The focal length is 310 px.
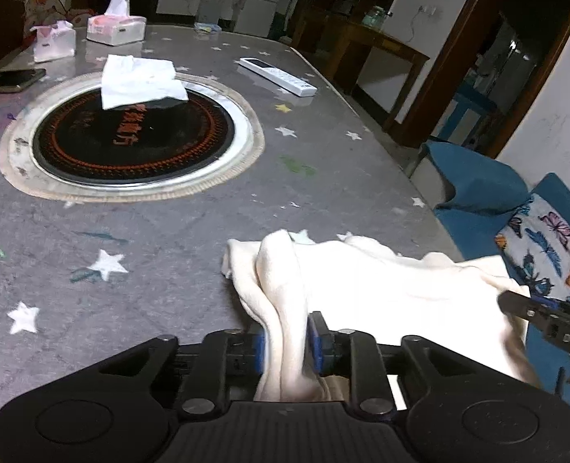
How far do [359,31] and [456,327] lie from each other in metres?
2.050

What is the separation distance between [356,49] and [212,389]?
3197 mm

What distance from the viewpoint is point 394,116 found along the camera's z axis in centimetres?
230.6

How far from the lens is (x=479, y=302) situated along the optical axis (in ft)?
0.666

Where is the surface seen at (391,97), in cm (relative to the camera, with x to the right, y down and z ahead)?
(90.8, -115.4, 233.1)

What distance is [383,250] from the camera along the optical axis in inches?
8.86

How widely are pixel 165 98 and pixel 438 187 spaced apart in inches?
37.97

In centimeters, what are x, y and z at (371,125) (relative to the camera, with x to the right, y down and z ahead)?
(74.0, -91.7, 243.4)

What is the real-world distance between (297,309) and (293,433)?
9.2 cm

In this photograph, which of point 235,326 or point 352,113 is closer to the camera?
point 235,326

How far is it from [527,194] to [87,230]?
162.0 centimetres

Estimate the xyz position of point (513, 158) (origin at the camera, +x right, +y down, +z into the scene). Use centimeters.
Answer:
(133.1, -44.1, 137.5)

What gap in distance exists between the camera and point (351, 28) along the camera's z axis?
1626mm

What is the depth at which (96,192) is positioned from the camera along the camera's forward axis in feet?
0.685

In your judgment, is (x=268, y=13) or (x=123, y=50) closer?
(x=123, y=50)

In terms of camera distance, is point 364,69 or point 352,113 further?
point 364,69

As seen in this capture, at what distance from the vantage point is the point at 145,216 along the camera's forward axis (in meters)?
0.209

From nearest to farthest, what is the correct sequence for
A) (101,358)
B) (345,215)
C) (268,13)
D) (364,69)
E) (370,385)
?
(370,385) < (101,358) < (345,215) < (364,69) < (268,13)

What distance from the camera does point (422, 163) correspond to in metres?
1.071

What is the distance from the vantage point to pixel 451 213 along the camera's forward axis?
3.313 ft

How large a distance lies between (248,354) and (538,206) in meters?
1.558

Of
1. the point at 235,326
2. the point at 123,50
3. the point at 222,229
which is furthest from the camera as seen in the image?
the point at 123,50

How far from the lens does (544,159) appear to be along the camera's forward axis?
3.900 ft
